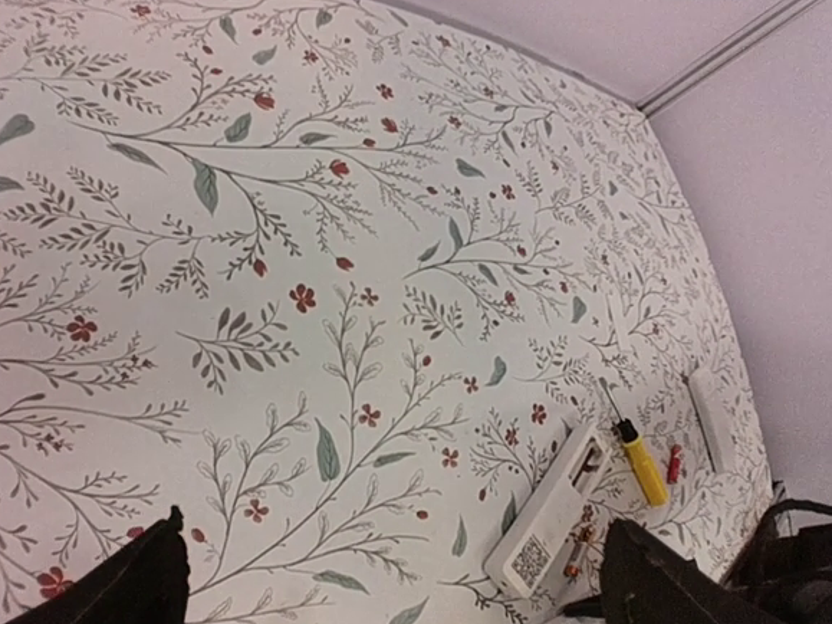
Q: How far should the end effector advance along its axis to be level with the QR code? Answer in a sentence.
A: Counting only the direction the gripper points, the QR code is ahead of the jaw tips by 12 cm.
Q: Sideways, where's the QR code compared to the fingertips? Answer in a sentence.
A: To line the gripper up with the QR code, it needs to move 9 cm to the right.
